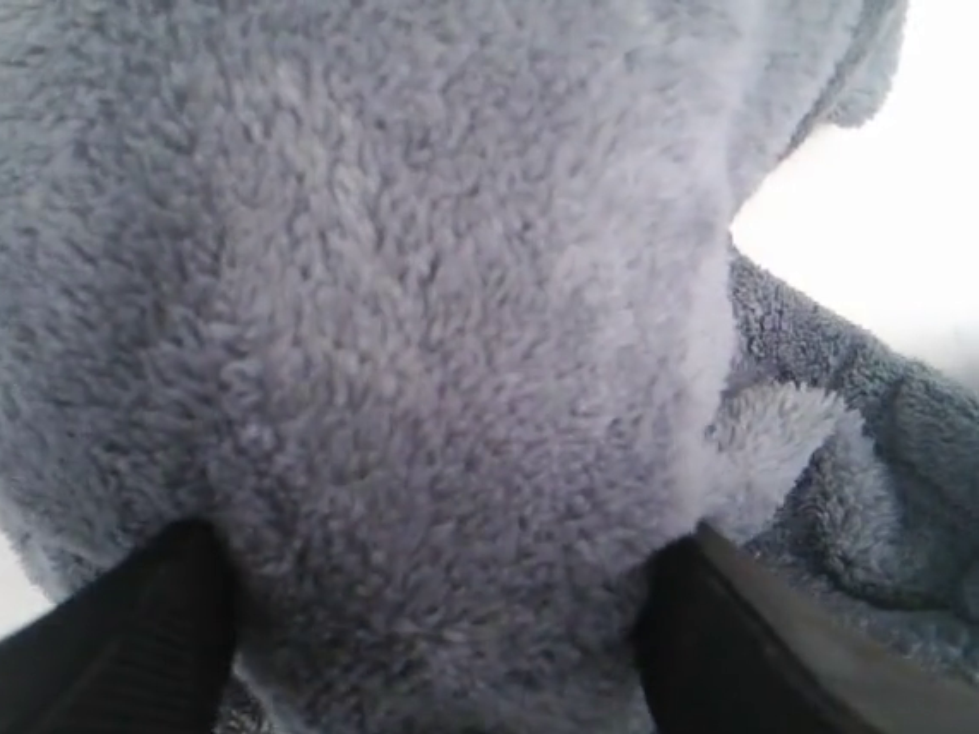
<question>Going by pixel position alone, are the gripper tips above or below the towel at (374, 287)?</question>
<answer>below</answer>
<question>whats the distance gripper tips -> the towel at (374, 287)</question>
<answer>2.1 inches</answer>
